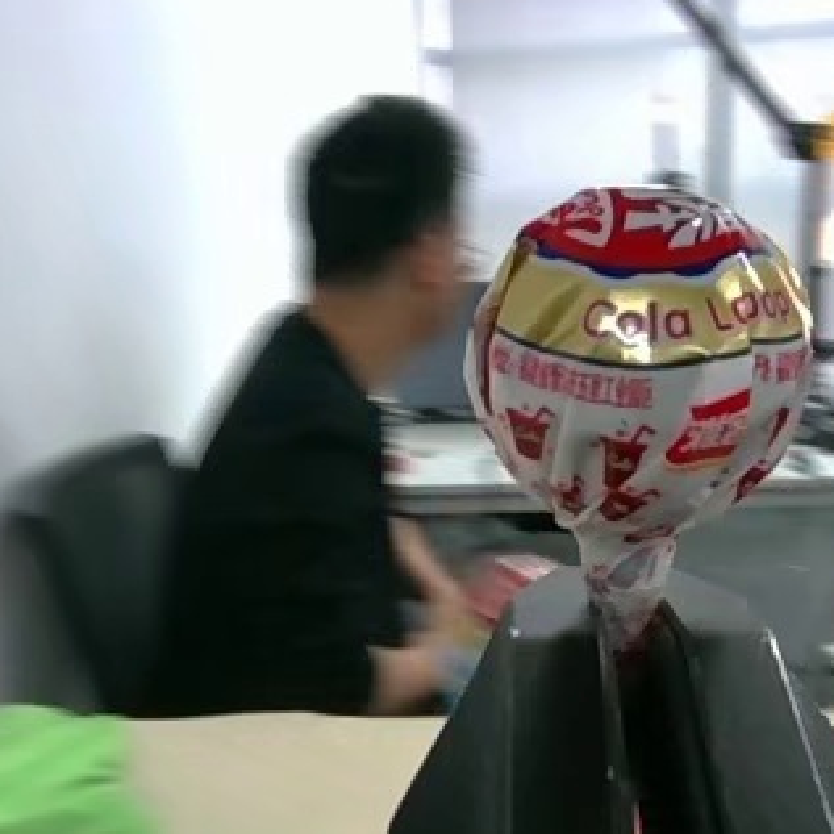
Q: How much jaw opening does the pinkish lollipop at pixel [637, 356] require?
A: Approximately 2.7 cm.
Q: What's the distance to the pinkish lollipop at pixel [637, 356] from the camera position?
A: Its depth is about 7.7 cm.
